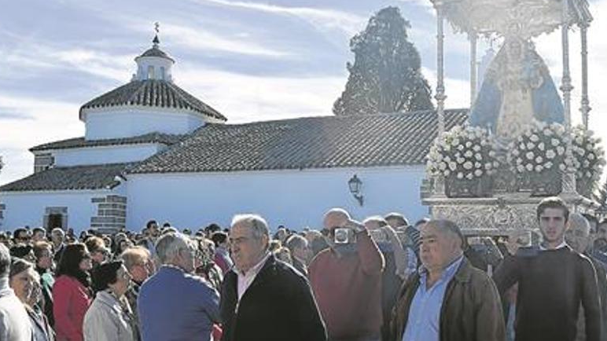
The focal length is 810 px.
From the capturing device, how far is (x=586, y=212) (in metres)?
11.3

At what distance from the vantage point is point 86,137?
35237mm

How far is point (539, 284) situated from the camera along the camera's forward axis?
588cm

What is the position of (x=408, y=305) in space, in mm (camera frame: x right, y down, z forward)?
(644, 828, 4976)

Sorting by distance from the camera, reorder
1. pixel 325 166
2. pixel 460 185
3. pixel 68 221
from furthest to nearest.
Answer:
1. pixel 68 221
2. pixel 325 166
3. pixel 460 185

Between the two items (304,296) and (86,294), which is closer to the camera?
(304,296)

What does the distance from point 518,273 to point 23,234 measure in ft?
35.0

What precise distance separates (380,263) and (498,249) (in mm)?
3698

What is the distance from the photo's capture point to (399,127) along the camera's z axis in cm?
2733

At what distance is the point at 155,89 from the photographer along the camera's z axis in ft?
116

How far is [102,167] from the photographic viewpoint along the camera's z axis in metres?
32.6

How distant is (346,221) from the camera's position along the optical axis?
6.37 m

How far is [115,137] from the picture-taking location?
33.8m

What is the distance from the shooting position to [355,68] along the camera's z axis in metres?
41.9

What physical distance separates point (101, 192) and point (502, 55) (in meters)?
21.1

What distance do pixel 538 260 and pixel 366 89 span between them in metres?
35.5

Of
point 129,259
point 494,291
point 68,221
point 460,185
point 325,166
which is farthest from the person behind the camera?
point 68,221

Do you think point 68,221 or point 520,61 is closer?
point 520,61

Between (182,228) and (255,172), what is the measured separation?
3763mm

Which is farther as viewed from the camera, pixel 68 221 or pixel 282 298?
pixel 68 221

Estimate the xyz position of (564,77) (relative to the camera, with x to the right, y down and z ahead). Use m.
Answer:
(3.65, -1.31, 11.35)

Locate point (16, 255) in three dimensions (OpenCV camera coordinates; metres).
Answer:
(-3.20, 0.95, 9.08)

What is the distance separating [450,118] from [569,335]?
20533 mm
